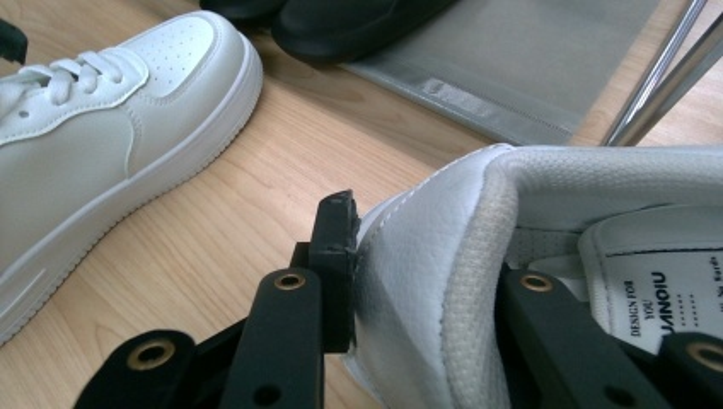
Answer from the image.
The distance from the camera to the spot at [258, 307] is 6.5 centimeters.
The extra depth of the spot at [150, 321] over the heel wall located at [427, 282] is 13.8 centimeters.
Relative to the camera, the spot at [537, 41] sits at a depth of 27.9 centimeters.
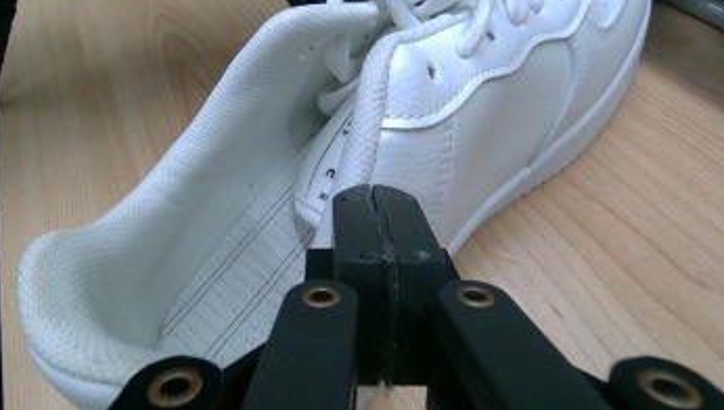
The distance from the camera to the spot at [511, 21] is 15.7 centimeters.
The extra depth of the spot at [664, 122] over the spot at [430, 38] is 6.4 centimeters.
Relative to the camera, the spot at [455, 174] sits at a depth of 14.4 centimeters.
